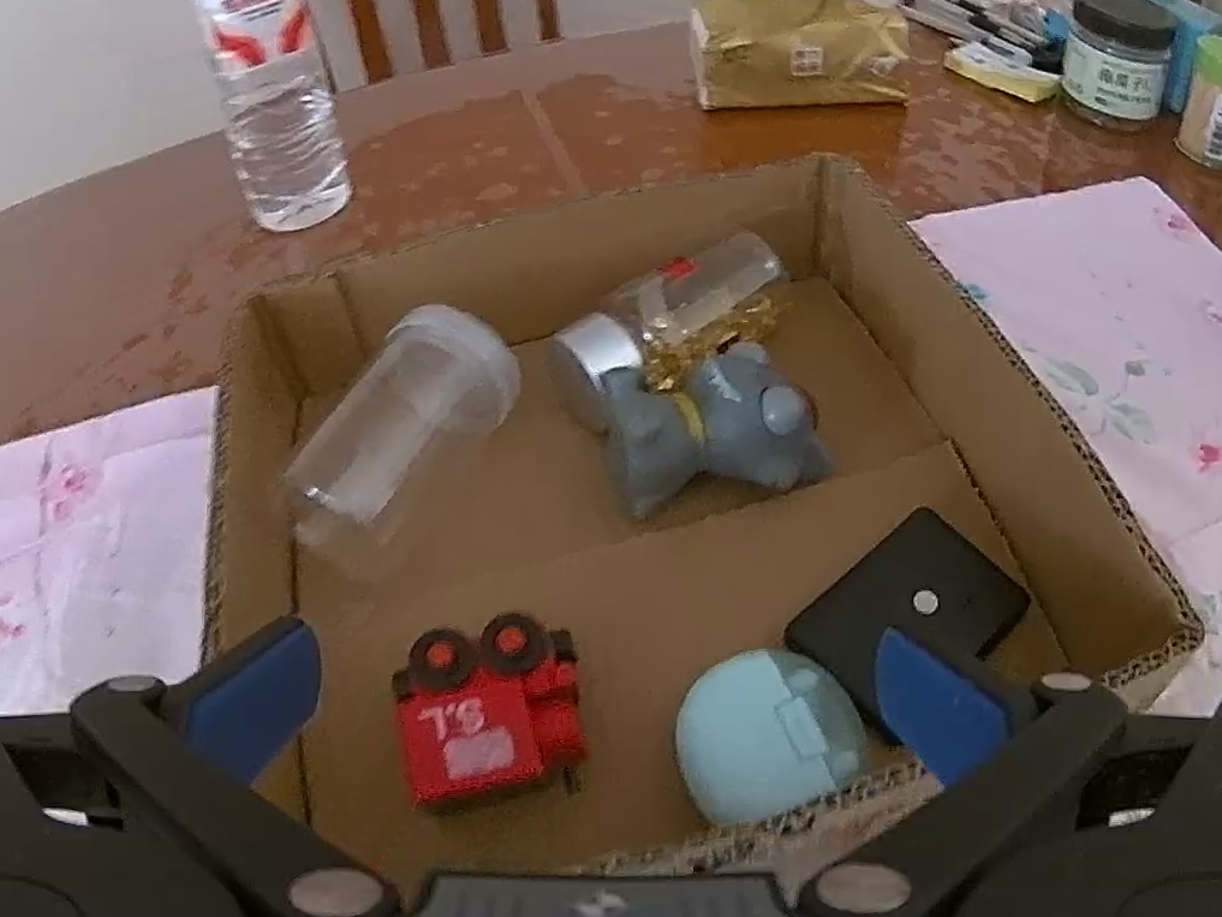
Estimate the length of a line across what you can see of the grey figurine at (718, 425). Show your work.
Physical size ≈ 6.8 cm
Edge pixels: (606, 449), (811, 407)
Apparent size = √((811 - 606)² + (449 - 407)²) = 209 px
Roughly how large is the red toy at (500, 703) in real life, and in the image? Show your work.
Physical size ≈ 5.0 cm
Edge pixels: (398, 724), (577, 689)
Apparent size = √((577 - 398)² + (724 - 689)²) = 182 px
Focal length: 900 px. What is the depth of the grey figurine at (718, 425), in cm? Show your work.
Depth = focal length × physical size / apparent size = 900 × 6.8 / 209 = 29.3 cm
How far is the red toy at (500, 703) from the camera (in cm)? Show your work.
Depth = focal length × physical size / apparent size = 900 × 5.0 / 182 = 24.7 cm
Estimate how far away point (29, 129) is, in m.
1.076
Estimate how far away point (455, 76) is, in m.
0.601
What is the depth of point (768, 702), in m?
0.231
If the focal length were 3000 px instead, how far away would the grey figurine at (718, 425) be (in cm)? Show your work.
Depth = focal length × physical size / apparent size = 3000 × 6.8 / 209 = 97.6 cm
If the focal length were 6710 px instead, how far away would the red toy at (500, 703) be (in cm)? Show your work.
Depth = focal length × physical size / apparent size = 6710 × 5.0 / 182 = 184.3 cm
